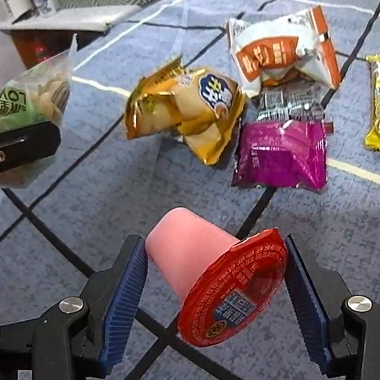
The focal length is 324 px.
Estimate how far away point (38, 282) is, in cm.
19.2
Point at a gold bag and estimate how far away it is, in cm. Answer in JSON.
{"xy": [182, 109], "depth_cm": 21.7}
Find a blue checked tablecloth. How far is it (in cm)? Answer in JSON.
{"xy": [162, 20], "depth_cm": 46.7}
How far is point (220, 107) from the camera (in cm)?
23.5
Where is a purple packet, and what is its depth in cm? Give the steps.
Pixel: (281, 156)
Opposite edges: (236, 151), (325, 156)
Apparent span = √((325 - 236)² + (156 - 151)²) = 89 px
Actual span ≈ 5.8 cm
Distance = focal length · actual span / apparent span = 324 · 5.8 / 89 = 21.1 cm
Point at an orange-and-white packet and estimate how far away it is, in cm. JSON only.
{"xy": [282, 51], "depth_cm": 24.1}
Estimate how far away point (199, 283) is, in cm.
8.6
